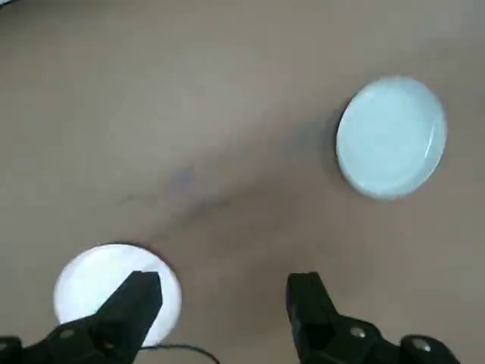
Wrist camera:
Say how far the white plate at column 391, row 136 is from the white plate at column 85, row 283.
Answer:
53.7 cm.
